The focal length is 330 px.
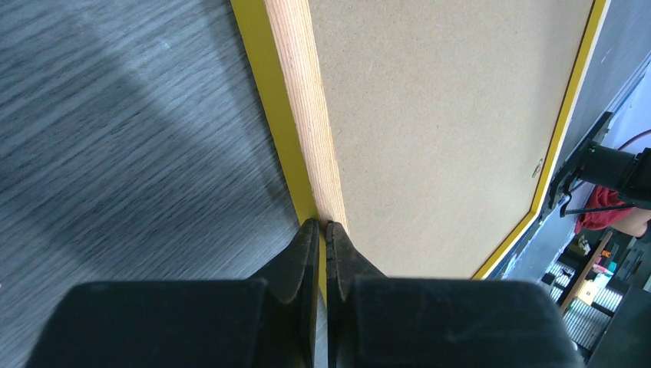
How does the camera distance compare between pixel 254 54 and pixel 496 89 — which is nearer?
pixel 254 54

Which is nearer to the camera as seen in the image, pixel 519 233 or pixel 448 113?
pixel 448 113

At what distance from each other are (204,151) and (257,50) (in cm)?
3.9

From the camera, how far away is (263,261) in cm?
15.8

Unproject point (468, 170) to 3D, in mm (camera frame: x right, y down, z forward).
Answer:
(110, -12, 254)

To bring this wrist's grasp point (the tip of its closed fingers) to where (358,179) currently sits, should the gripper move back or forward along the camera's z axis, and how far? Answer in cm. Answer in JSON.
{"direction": "forward", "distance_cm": 1.9}

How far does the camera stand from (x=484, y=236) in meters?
0.354

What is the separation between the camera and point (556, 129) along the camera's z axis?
0.366m

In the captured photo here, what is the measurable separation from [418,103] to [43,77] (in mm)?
153

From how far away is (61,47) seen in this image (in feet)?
0.264

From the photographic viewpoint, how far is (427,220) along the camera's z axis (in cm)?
24.2

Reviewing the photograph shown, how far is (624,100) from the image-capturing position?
24.72 inches

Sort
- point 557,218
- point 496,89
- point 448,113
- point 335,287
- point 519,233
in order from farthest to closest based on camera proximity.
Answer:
point 557,218, point 519,233, point 496,89, point 448,113, point 335,287

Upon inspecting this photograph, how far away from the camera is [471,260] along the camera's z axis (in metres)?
0.360

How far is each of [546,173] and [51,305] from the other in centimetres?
46.9

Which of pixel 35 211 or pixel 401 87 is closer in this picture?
pixel 35 211

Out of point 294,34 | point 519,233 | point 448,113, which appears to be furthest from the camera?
point 519,233

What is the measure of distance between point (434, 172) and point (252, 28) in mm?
155

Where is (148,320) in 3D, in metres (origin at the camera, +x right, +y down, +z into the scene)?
(-0.017, 0.013, 0.032)

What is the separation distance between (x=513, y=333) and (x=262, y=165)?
0.115 m

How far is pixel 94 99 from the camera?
0.089 meters

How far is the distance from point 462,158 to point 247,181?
168mm

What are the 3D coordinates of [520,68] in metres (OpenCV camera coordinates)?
(0.142, -0.086, 0.239)

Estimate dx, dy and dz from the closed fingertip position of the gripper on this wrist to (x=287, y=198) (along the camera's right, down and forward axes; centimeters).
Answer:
(-1.5, -1.2, 0.2)

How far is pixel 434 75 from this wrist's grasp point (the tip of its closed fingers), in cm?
10.1

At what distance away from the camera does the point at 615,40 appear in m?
0.411

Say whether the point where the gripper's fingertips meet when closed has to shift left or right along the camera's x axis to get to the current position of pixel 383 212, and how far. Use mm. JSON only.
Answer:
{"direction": "right", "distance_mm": 37}
